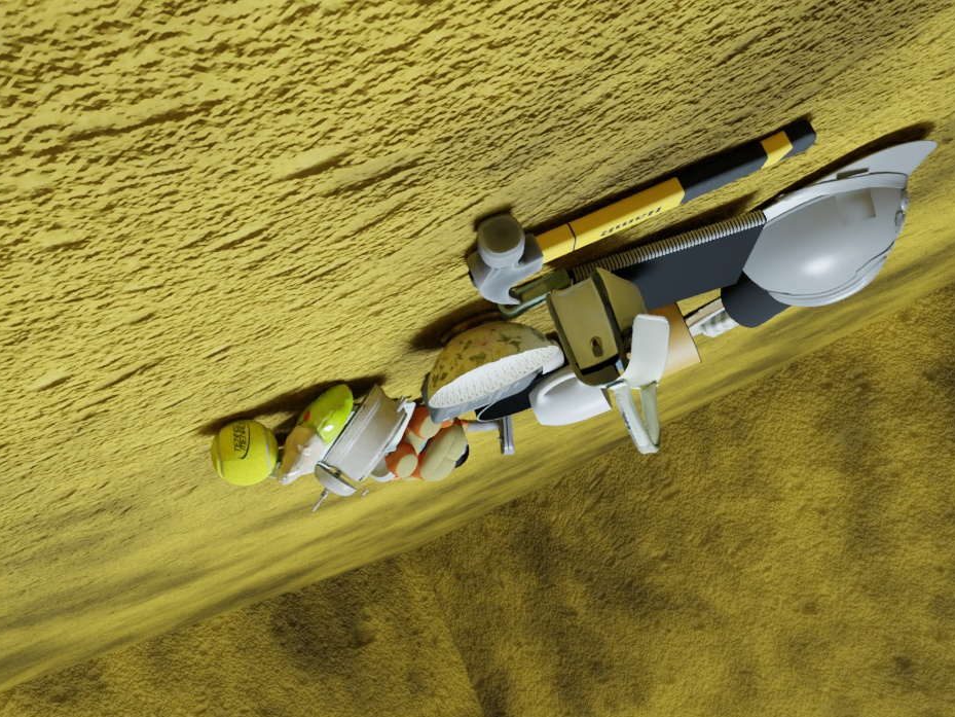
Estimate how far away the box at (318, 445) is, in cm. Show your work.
Edges: (274, 475), (414, 406)
Real size: about 18.6 cm
Apparent size = sqrt((414 - 274)^2 + (475 - 406)^2) = 156 px
Focal length: about 940 px
Distance from the camera = focal length * real size / apparent size = 940 * 18.6 / 156 = 112.1 cm
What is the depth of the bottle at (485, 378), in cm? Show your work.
Edges: (428, 406), (561, 353)
Real size: about 17.5 cm
Apparent size = sqrt((561 - 428)^2 + (406 - 353)^2) = 143 px
Distance from the camera = focal length * real size / apparent size = 940 * 17.5 / 143 = 115.0 cm
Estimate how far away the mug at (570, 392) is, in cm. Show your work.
Edges: (535, 416), (603, 390)
Real size: about 9.1 cm
Apparent size = sqrt((603 - 535)^2 + (416 - 390)^2) = 73 px
Distance from the camera = focal length * real size / apparent size = 940 * 9.1 / 73 = 117.2 cm
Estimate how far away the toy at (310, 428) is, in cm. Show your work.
Edges: (347, 385), (279, 483)
Real size: about 12.3 cm
Apparent size = sqrt((347 - 279)^2 + (483 - 385)^2) = 119 px
Distance from the camera = focal length * real size / apparent size = 940 * 12.3 / 119 = 97.2 cm
